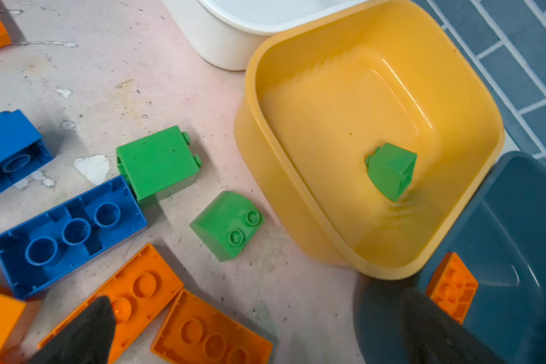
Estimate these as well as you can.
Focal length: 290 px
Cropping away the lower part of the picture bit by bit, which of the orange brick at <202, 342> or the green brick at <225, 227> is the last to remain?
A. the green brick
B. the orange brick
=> A. the green brick
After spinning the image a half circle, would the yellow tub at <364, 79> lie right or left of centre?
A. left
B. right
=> A. left
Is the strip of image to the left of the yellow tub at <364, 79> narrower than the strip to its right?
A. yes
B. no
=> B. no
